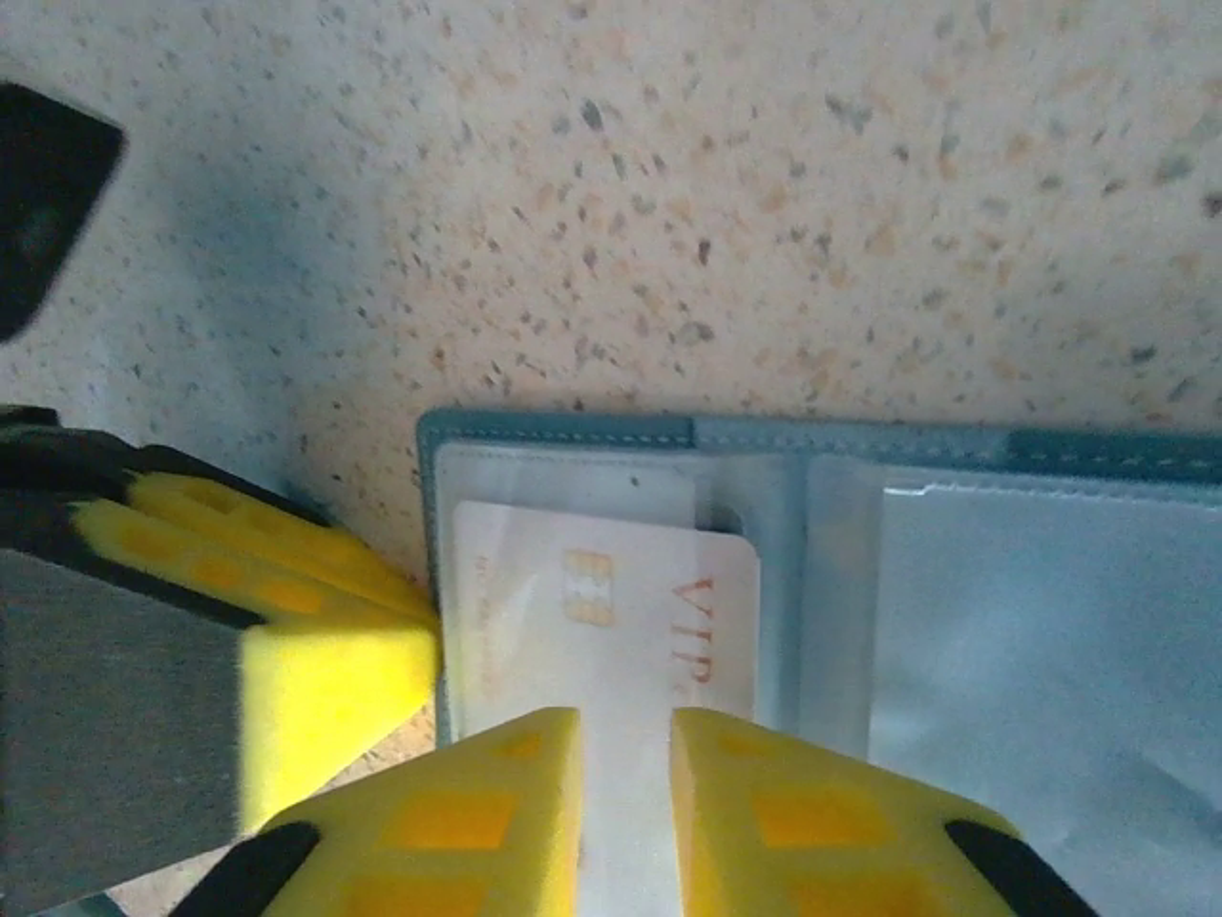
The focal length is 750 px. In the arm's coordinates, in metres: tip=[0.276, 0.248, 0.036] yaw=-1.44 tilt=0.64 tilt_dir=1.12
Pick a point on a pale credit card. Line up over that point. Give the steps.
Pale credit card: pixel (631, 612)
Going straight down, the gripper lands at: (691, 689)
Offset right in the picture ≈ -0.010 m
Offset up in the picture ≈ 0.010 m
Picture right, in the arm's axes = (cos(yaw), sin(yaw)) = (cos(-1.44), sin(-1.44)) = (0.130, -0.991)
Picture up, in the arm's axes = (-sin(yaw), cos(yaw)) = (0.991, 0.130)
Move = offset right · picture right + offset up · picture up = -0.010 · (0.130, -0.991) + 0.010 · (0.991, 0.130) = (0.009, 0.011) m
Goal = tip + move = (0.276, 0.248) + (0.009, 0.011) = (0.285, 0.259) m
Distance to move = √(0.009² + 0.011²) = 0.014 m
Already lined up (within 0.02 m)? 0.014 < 0.02, so yes
